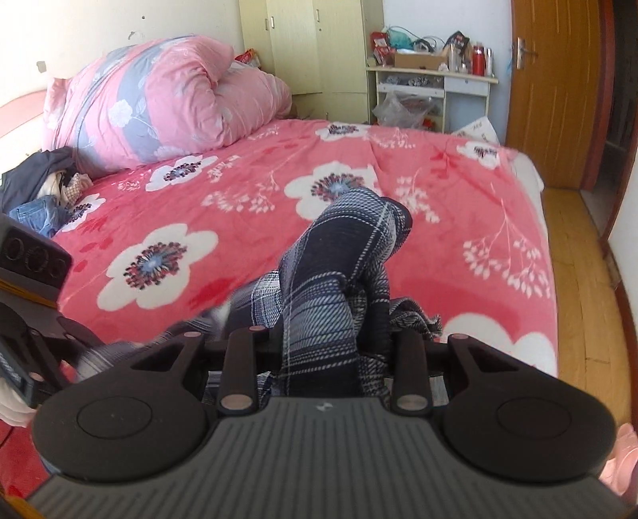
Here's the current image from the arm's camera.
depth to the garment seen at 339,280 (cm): 8
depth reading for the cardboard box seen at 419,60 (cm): 155
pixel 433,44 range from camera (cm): 166
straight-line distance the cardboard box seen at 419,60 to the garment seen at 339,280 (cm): 197
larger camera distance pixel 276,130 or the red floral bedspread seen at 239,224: pixel 276,130
